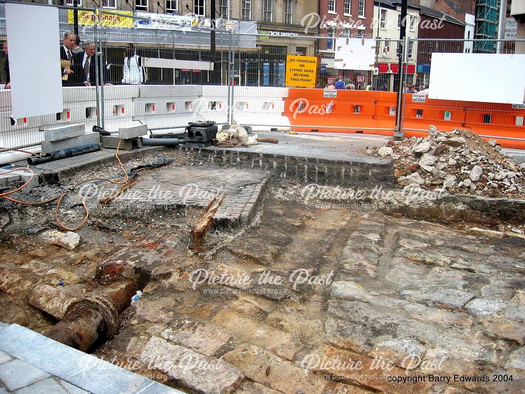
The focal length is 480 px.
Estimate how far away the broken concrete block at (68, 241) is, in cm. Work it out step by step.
Edge pixels: (52, 243), (79, 243)
Physical size ~ 36.0 cm
Size in the image = 79 - 52 = 27 px
Depth = focal length * physical size / size in the image = 480 * 36.0 / 27 = 640.0 cm
